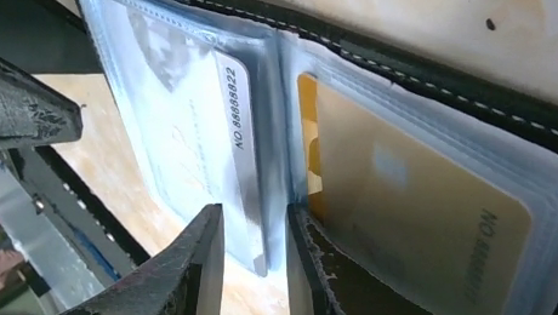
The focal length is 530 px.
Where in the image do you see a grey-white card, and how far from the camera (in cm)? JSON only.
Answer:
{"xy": [180, 120], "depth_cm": 15.3}

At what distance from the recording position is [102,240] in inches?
14.95

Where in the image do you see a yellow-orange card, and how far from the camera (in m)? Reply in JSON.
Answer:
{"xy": [416, 205], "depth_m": 0.107}

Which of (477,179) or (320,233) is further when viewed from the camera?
(320,233)

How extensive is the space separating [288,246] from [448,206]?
0.195 ft

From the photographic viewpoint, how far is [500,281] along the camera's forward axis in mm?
100

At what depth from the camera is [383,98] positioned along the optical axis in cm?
9.9

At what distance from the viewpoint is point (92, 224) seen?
374mm

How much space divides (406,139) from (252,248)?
0.08 m

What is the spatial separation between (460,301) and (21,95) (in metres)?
0.12

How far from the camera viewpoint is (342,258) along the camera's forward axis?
0.339 ft

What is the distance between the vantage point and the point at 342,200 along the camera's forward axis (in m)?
0.12

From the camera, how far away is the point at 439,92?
8.9 cm

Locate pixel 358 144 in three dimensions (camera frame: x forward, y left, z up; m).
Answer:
(0.111, -0.017, 0.003)

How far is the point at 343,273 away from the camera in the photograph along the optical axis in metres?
0.10

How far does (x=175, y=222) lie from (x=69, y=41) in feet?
0.32

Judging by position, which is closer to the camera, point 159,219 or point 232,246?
point 232,246

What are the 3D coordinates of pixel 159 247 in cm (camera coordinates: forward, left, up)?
(28.5, 6.5, -4.9)

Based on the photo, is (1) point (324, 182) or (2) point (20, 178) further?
(2) point (20, 178)
